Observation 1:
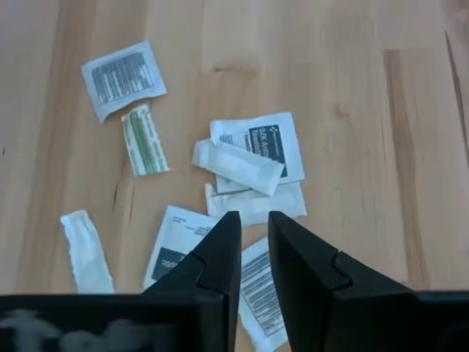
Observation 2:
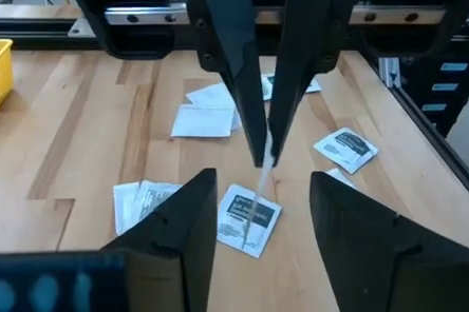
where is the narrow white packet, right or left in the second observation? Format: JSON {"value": "right"}
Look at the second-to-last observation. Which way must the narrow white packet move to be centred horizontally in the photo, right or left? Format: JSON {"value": "right"}
